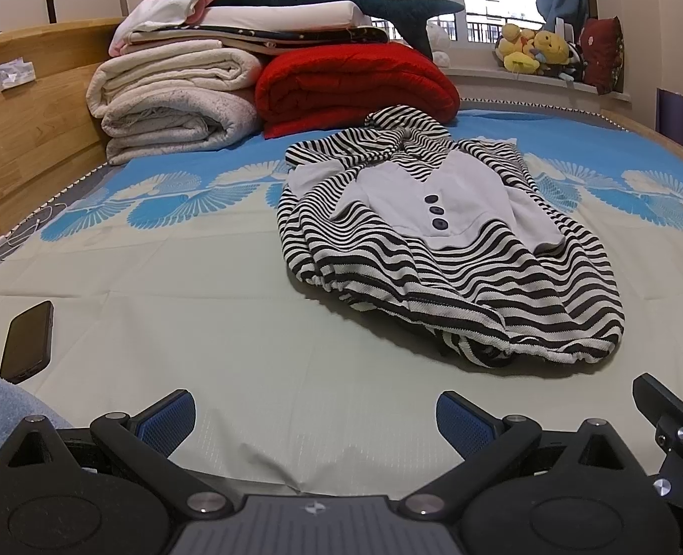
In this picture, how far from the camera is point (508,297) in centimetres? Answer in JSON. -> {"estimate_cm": 31.5}
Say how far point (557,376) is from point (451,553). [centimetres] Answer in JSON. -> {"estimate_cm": 27.8}
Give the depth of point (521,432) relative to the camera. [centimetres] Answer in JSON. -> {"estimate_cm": 8.4}
